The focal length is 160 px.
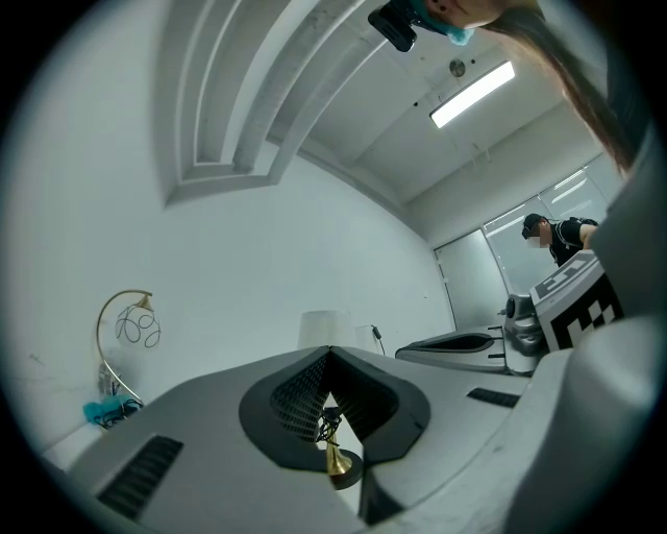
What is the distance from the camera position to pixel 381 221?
1877mm

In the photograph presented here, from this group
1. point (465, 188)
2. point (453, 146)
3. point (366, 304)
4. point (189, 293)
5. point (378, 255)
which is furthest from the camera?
point (465, 188)

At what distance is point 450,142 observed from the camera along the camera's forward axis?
78.29 inches

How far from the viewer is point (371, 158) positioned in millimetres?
2433

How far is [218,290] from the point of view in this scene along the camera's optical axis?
0.569 metres

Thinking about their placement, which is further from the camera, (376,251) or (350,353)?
(376,251)

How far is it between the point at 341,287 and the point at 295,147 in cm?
91.6

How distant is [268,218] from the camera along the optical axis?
87.0 centimetres

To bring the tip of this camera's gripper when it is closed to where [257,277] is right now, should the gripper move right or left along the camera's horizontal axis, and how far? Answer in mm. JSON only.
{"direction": "left", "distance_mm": 369}

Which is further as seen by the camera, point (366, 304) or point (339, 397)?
point (366, 304)

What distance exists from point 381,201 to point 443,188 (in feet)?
5.257

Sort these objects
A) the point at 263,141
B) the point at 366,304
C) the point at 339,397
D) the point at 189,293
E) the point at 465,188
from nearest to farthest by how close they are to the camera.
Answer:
the point at 339,397
the point at 189,293
the point at 263,141
the point at 366,304
the point at 465,188

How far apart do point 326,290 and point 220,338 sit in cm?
59.6

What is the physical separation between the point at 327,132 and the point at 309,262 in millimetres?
2155

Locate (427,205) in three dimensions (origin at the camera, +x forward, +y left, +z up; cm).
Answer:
(307.1, -209.3, 134.9)

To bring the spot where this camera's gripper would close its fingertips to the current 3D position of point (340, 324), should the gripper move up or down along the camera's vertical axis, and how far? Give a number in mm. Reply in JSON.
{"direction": "down", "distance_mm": 58}

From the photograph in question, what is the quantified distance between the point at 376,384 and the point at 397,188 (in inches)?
146.14

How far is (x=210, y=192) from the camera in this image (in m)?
0.692

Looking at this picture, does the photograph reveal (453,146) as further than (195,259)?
Yes

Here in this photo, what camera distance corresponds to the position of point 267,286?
0.715 m

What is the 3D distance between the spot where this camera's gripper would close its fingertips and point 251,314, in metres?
0.643

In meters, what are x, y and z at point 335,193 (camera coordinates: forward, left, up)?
(1.459, -0.011, 0.718)

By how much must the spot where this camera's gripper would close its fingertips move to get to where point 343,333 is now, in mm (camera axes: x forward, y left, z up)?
(161, -9, -68)

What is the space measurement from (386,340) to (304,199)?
122.5 centimetres

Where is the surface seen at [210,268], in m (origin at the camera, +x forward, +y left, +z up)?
(0.579, 0.539, -0.010)

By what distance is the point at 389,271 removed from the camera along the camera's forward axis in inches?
57.90

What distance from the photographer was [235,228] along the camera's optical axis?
2.359 ft
